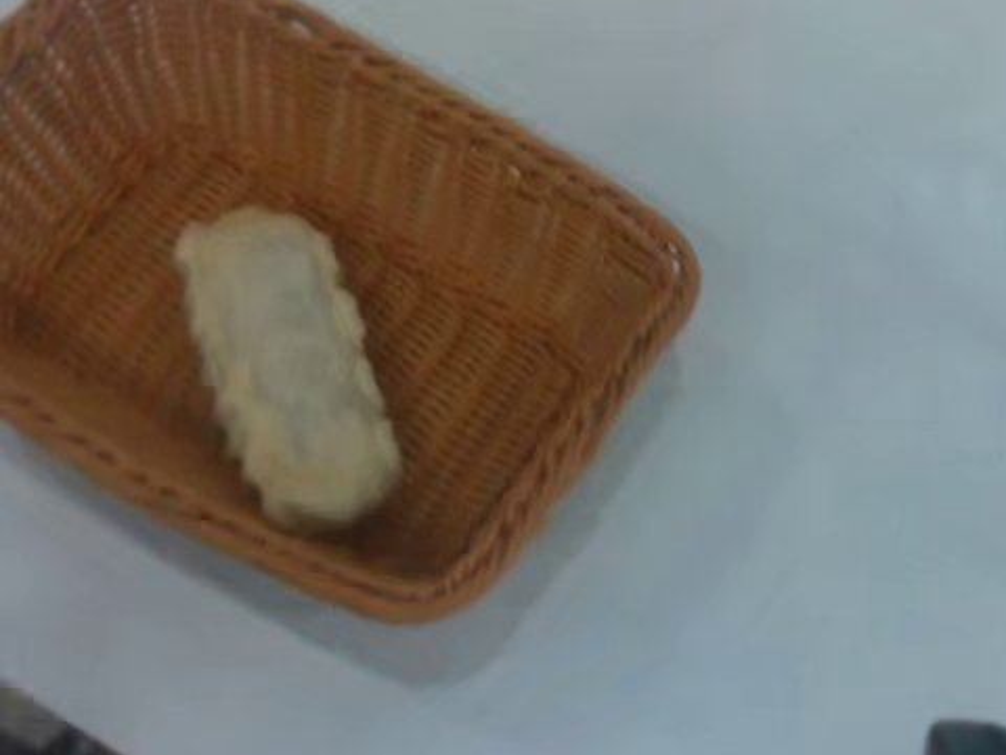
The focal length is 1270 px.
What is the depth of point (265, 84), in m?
0.547
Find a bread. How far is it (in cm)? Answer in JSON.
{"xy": [283, 374], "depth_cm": 49.7}
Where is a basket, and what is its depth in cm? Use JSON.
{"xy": [606, 338], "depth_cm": 53.1}
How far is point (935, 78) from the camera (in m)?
0.651
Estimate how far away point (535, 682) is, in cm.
52.4
